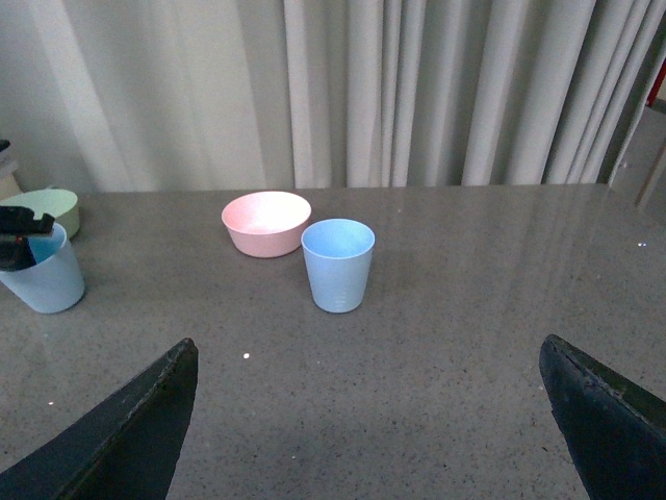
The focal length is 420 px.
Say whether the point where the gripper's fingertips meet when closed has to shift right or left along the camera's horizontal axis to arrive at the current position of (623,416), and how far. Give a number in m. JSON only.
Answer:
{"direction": "right", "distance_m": 0.045}

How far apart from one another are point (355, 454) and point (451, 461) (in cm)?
7.3

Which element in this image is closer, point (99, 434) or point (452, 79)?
point (99, 434)

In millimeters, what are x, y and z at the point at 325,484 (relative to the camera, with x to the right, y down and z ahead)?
(-6, 168, 301)

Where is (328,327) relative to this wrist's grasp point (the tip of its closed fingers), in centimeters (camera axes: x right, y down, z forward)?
(-1.3, 5.4, 33.6)

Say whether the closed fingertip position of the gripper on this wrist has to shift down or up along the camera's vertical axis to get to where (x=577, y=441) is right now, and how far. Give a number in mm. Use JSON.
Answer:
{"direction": "down", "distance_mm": 17}

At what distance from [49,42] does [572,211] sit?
2.702 feet

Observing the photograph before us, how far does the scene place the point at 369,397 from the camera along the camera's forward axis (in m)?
0.36

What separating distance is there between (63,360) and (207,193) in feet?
1.23

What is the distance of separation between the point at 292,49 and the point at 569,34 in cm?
39.2

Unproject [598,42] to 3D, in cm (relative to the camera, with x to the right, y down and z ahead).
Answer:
(37.9, -30.4, 58.6)

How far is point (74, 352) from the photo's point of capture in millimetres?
408

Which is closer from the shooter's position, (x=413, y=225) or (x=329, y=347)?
(x=329, y=347)

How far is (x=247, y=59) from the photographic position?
603 millimetres

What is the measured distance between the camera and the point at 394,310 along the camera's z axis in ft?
1.50

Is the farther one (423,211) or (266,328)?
(423,211)

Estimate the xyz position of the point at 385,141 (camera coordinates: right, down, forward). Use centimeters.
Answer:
(8.6, -18.7, 68.2)

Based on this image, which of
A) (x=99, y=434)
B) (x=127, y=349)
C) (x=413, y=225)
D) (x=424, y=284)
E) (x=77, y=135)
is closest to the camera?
(x=99, y=434)

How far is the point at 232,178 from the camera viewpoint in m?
0.73

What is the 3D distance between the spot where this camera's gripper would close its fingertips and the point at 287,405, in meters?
0.28

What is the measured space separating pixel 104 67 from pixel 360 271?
0.51m

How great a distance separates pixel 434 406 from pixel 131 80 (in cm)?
62.8

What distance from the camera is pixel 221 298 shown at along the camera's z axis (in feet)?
1.56

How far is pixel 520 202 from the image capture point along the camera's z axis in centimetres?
67.5

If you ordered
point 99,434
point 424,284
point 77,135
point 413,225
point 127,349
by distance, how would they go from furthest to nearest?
1. point 77,135
2. point 413,225
3. point 424,284
4. point 127,349
5. point 99,434

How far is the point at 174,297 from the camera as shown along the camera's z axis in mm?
479

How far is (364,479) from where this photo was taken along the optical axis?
304mm
